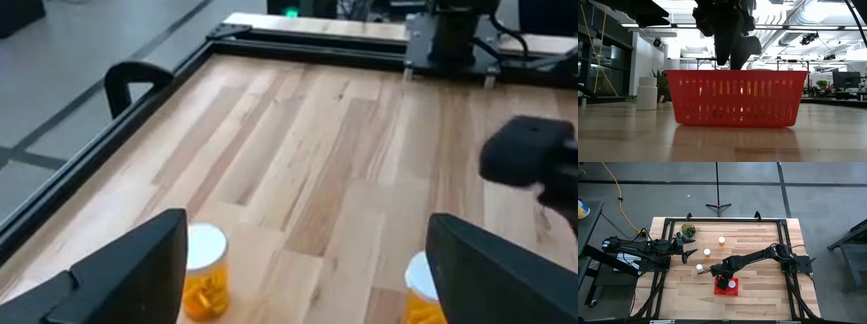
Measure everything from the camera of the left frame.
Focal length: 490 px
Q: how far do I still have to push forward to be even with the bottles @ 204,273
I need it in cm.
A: around 19.9 cm
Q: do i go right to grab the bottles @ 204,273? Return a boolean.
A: false
